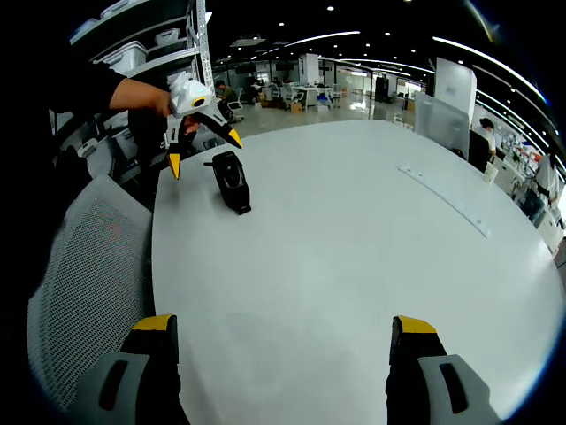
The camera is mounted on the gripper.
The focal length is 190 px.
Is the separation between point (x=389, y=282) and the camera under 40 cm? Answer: yes
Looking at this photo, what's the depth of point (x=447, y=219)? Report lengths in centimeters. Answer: Around 25.7 cm.
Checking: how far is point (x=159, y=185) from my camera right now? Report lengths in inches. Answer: Point (x=159, y=185) sits about 16.8 in away.
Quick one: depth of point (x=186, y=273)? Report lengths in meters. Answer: I'd say 0.224 m.
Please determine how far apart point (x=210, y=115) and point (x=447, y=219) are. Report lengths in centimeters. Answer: Roughly 50.8 cm.
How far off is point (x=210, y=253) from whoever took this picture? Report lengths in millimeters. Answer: 245 mm.
